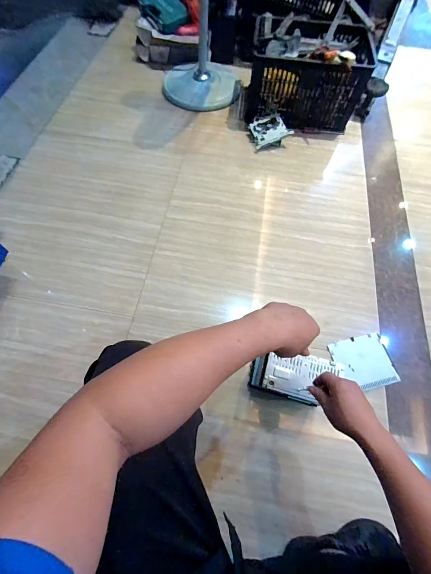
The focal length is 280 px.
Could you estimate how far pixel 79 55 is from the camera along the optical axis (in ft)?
5.70

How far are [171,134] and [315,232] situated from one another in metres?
0.85

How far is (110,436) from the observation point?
0.830ft

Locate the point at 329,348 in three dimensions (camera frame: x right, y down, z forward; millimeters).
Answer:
(362, 195, 881)

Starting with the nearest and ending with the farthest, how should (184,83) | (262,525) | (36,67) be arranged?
(262,525) < (184,83) < (36,67)

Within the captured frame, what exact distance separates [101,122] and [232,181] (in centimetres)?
76.8

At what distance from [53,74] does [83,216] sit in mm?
1206

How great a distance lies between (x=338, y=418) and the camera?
1.488 feet

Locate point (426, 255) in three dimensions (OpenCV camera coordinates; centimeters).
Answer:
(80.8, -12.0, 105.8)

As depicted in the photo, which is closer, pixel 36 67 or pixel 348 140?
pixel 348 140

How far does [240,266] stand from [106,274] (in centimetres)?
49.2

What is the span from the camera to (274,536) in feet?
2.23

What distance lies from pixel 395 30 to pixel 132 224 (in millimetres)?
1927

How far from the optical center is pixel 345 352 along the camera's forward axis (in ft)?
2.88

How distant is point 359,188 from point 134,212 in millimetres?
980

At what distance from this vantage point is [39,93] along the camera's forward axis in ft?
5.26

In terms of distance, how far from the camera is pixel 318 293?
0.96 meters

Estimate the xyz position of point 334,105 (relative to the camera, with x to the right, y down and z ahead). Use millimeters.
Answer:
(539, -821, 1248)

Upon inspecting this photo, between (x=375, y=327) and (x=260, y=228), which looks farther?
(x=260, y=228)

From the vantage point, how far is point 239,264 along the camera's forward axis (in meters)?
1.04

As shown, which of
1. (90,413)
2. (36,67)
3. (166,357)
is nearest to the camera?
(90,413)

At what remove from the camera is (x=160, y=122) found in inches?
54.92

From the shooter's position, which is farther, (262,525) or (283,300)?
(283,300)
